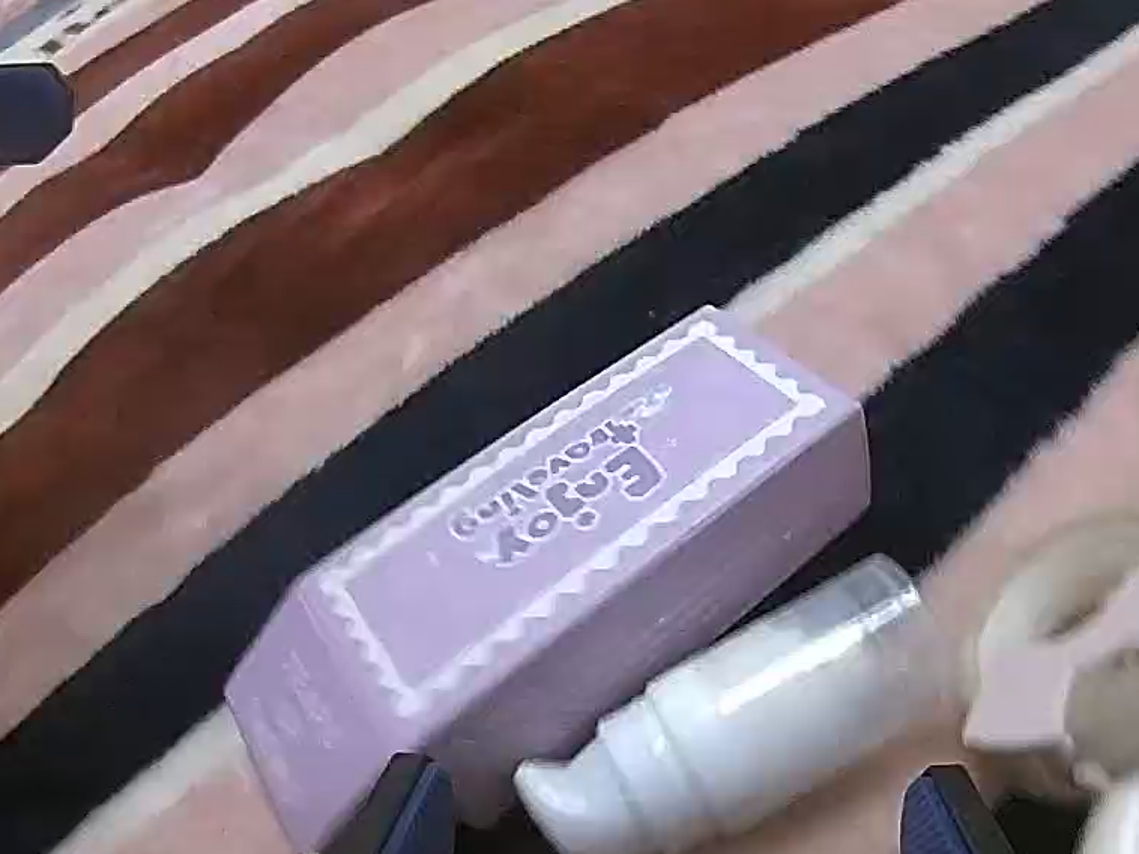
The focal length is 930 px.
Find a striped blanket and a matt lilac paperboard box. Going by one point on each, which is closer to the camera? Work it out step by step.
Striped blanket: pixel (395, 158), depth: about 24.5 cm
Matt lilac paperboard box: pixel (612, 531), depth: about 13.2 cm
Comparison: 13.2 < 24.5
Closer: matt lilac paperboard box
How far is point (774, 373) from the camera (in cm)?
14.3
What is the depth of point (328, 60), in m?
0.296
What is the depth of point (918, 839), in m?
0.108
